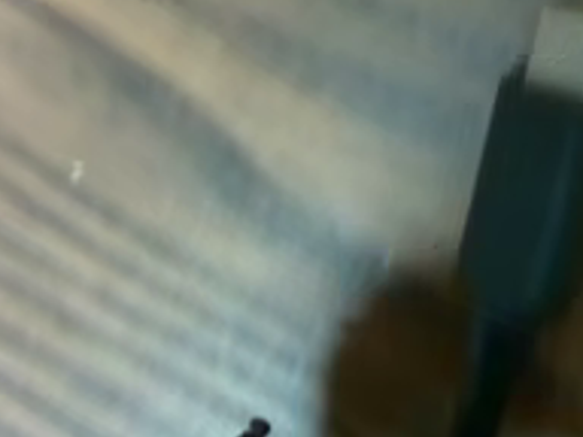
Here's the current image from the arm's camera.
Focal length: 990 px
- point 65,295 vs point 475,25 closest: Point 475,25.
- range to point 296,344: 4.2 inches.
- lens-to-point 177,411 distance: 4.5 inches.
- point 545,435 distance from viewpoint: 3.9 inches.
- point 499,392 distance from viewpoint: 3.9 inches.
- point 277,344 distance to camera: 4.3 inches.
